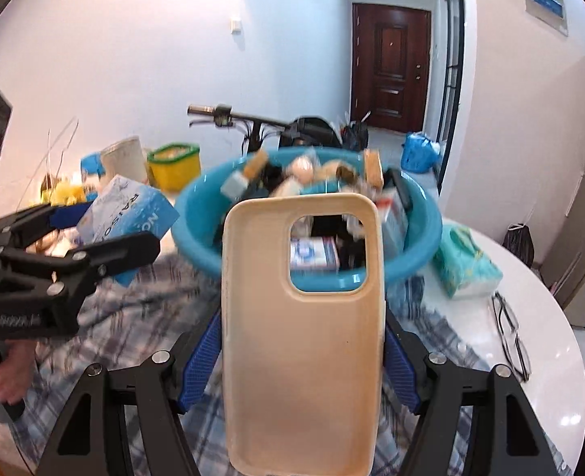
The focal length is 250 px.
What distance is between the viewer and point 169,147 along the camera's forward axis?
556mm

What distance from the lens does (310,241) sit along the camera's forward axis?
0.996ft

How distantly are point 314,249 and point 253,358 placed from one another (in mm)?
201

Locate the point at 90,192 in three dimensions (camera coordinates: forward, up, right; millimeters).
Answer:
(382, 95, -416)

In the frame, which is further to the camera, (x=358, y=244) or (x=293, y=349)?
(x=358, y=244)

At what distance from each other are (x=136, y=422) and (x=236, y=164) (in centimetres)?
39.2

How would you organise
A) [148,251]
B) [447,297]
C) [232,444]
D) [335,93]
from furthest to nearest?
[335,93] > [447,297] > [148,251] > [232,444]

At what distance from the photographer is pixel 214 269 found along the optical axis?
0.652ft

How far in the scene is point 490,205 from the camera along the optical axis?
115.7cm

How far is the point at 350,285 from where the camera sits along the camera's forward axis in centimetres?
18.1

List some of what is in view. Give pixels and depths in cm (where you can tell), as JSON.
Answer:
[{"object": "tissue pack", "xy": [465, 263], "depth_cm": 27.1}, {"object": "phone case", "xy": [301, 356], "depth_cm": 9.8}, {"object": "table", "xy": [548, 377]}, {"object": "basin", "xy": [423, 230], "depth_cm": 25.0}]

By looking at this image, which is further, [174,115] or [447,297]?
[174,115]

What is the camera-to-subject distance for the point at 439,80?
2.174 m

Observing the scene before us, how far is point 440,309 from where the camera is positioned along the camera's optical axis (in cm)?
26.6

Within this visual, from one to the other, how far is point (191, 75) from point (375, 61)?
3262 millimetres

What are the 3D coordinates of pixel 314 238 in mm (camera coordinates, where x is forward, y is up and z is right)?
(323, 0, 29)

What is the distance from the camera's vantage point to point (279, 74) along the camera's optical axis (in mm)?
1488

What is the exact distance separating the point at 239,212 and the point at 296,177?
266 mm
